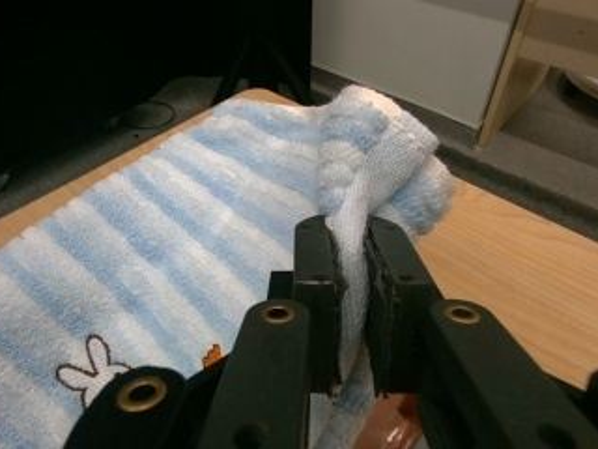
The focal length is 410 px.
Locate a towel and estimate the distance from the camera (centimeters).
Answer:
(372, 159), 10.5 centimeters

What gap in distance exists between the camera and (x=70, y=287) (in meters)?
0.143

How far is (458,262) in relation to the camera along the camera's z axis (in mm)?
316

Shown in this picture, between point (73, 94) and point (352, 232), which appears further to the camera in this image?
point (73, 94)

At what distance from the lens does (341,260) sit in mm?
93

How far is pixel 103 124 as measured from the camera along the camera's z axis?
1.452 m

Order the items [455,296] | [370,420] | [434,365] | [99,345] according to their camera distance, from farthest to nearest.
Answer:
[455,296] → [370,420] → [99,345] → [434,365]

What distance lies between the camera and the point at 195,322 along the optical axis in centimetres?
13.1

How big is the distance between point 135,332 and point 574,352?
10.70 inches

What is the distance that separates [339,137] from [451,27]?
127.8 centimetres

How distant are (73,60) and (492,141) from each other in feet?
4.501

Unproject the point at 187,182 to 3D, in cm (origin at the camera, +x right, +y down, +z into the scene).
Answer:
(-4.7, -1.8, 17.2)

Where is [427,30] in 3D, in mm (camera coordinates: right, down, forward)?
(392, -593, 1228)

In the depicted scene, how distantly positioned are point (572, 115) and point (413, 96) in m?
0.613

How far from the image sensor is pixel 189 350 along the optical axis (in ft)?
0.405

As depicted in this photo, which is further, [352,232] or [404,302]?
[352,232]

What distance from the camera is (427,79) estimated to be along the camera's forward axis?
1328mm

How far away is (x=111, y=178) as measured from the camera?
6.79 inches
